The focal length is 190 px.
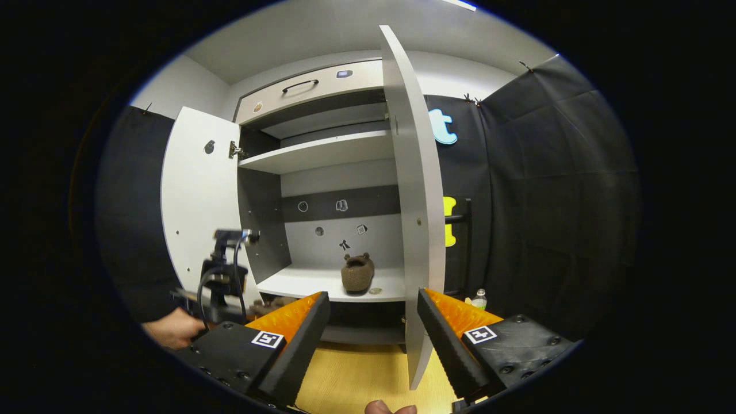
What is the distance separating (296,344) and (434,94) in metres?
1.461

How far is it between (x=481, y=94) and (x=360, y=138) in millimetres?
1338

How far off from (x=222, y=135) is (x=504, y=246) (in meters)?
1.385

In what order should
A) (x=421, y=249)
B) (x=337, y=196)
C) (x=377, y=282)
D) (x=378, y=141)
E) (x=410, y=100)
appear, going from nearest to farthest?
(x=410, y=100), (x=421, y=249), (x=378, y=141), (x=377, y=282), (x=337, y=196)

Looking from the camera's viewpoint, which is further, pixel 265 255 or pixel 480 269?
pixel 480 269

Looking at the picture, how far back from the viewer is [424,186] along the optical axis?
15.0 cm

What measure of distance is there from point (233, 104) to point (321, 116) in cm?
109.7

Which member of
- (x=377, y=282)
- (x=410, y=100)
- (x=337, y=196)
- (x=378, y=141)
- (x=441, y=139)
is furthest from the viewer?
(x=441, y=139)

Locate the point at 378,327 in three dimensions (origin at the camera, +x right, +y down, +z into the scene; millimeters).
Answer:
(32, 479, 549)

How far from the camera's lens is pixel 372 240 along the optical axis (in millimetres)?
704

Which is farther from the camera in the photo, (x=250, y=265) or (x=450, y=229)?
(x=450, y=229)

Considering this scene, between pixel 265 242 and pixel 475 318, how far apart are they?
26.55 inches

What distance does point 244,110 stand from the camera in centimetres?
40.2

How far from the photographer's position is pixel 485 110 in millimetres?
863

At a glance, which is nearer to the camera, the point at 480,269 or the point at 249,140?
the point at 249,140

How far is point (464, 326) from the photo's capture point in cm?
7.3

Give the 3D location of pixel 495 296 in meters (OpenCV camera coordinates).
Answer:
(0.812, 0.622, 0.856)

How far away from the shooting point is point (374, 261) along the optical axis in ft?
2.318

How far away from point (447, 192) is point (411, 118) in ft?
3.073

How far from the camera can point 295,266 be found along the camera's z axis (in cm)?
69.8

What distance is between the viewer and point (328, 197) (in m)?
0.714

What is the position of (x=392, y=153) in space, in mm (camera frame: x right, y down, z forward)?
(78, -223, 589)

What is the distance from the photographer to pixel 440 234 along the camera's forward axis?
148mm
